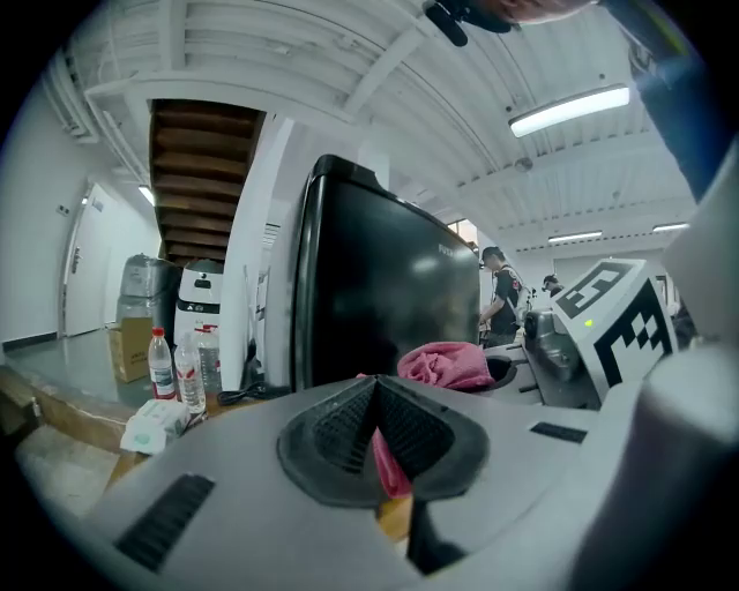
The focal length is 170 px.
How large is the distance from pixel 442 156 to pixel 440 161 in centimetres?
8.6

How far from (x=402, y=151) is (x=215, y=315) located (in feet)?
8.356

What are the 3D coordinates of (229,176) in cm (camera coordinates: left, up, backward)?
(163.7, 130.7, -142.2)

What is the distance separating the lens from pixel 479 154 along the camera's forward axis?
63.77 inches

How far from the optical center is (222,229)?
180.3 cm

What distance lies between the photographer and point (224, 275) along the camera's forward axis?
921mm

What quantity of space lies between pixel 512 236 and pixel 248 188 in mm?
4577

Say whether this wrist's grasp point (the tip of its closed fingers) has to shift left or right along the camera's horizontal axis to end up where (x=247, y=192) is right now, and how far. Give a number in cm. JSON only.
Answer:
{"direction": "left", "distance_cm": 90.2}

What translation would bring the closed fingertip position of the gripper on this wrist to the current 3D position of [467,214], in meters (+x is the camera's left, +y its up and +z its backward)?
(-1.616, 1.384, -2.559)

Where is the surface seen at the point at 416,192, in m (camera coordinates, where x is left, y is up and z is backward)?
(-1.571, 3.617, -5.795)

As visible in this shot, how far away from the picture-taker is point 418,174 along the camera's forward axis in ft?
6.192

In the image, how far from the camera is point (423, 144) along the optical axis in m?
1.664

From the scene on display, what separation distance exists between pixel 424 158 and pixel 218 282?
2.655m

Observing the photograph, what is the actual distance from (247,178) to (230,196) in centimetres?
105.2

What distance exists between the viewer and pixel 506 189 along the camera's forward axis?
2.125m

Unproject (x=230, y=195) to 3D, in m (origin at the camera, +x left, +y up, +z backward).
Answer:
(1.690, 1.127, -1.562)

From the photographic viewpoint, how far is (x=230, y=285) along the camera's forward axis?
0.948m

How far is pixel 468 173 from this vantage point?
2.013 m

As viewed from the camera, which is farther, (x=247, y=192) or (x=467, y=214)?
(x=467, y=214)

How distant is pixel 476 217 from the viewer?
9.114 ft

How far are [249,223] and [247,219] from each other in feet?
0.108
